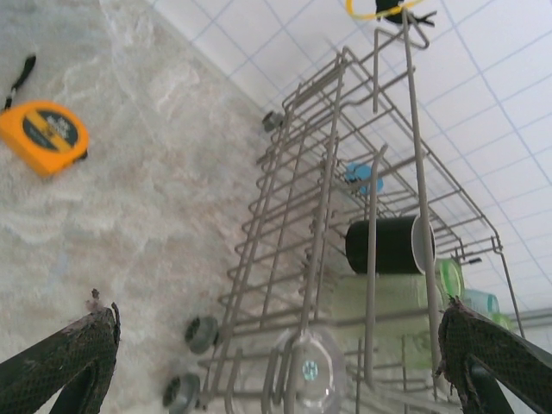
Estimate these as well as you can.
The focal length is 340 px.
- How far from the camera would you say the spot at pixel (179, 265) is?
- ~0.345 m
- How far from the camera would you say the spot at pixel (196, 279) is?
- ~0.352 m
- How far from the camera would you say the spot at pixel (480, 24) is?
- ~0.425 m
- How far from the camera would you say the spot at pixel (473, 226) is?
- ~0.687 m
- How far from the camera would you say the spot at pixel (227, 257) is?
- ~0.391 m
